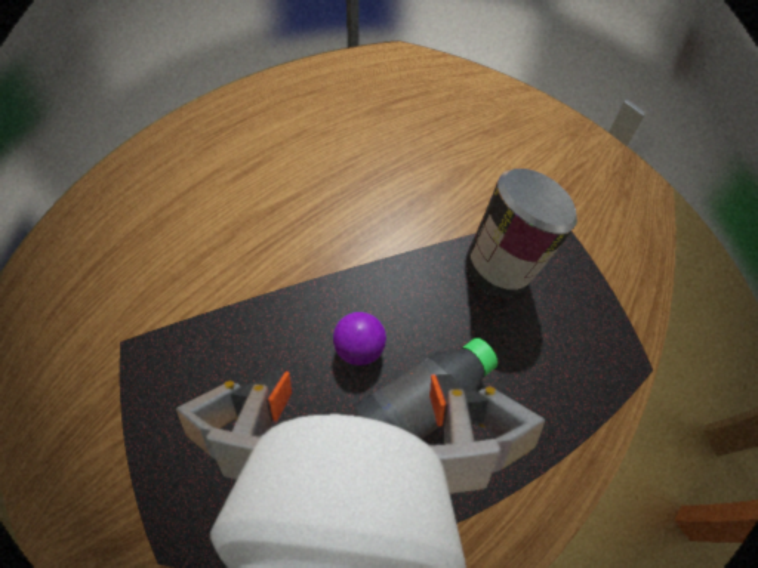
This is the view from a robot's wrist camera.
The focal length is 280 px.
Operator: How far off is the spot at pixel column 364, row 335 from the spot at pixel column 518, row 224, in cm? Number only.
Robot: 14
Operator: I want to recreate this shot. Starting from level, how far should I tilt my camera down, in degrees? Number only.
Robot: 60
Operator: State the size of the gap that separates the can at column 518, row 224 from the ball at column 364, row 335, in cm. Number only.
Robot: 11
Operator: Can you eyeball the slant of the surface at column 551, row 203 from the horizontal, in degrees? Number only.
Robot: 0
